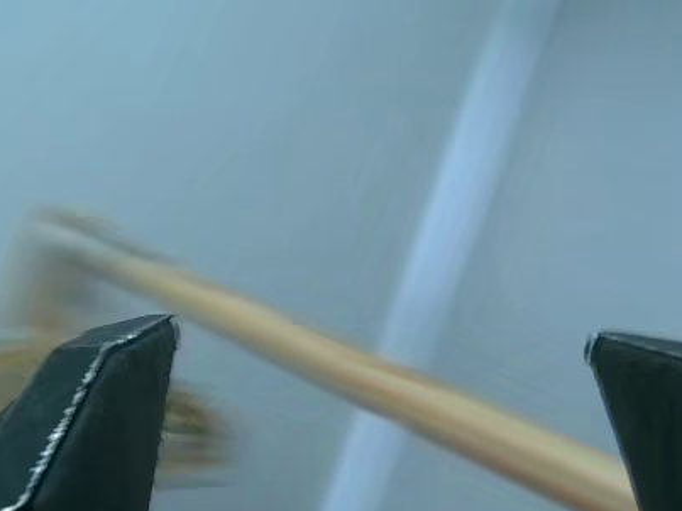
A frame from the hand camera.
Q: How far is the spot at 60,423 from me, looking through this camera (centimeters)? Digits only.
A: 6.4
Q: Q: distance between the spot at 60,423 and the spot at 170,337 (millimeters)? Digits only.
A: 39
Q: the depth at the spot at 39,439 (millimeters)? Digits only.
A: 63
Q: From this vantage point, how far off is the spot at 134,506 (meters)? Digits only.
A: 0.080
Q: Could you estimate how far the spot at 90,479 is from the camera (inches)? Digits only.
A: 2.6
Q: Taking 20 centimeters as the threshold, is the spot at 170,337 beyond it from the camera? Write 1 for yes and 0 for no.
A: 0
